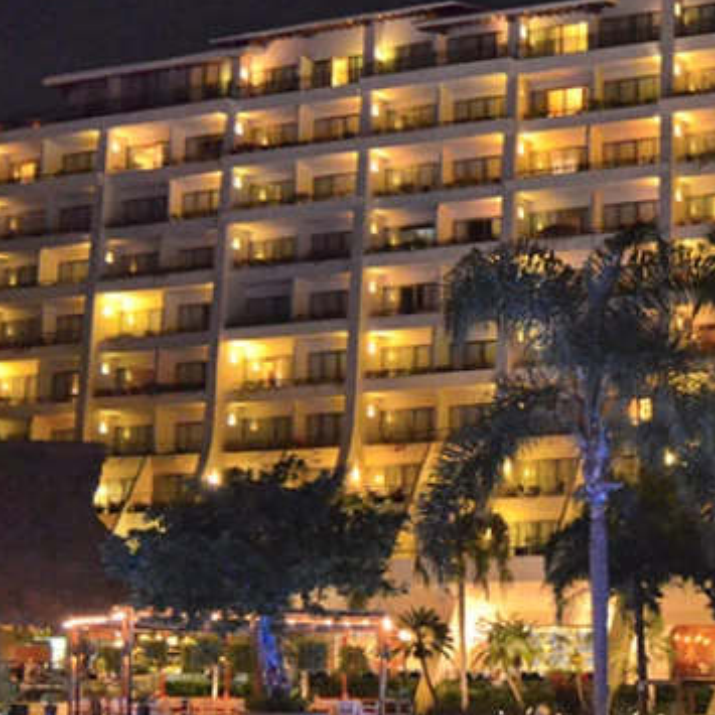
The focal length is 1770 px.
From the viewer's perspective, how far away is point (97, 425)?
76.6 meters

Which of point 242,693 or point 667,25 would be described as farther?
point 667,25

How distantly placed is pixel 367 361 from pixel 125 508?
1193 centimetres

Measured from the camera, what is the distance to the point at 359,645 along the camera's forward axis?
202 ft

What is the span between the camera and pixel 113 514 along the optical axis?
73732 mm

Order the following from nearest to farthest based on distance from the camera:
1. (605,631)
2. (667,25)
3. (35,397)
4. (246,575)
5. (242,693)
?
(605,631) → (246,575) → (242,693) → (667,25) → (35,397)

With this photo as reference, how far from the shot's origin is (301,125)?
7425cm

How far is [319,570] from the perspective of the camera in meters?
42.8

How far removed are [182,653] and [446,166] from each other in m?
22.0

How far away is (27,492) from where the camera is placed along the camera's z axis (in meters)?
56.2

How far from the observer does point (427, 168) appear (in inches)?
2844

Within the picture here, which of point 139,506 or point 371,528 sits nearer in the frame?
point 371,528

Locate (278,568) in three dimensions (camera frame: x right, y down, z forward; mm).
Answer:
(-1884, 5067, 42422)

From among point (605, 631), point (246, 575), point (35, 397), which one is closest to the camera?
point (605, 631)

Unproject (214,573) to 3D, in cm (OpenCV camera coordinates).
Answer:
(-340, 512, 4213)

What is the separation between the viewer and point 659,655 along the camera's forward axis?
54.5 metres

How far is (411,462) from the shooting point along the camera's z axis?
6868cm

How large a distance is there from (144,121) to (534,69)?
1816 centimetres

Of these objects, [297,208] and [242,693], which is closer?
[242,693]

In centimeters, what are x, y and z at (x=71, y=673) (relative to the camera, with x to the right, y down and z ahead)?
(-743, 822, 4613)

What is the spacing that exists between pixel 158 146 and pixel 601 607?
194 feet

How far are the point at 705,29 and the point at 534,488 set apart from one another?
18.3 meters

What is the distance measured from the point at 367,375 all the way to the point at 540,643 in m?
17.6
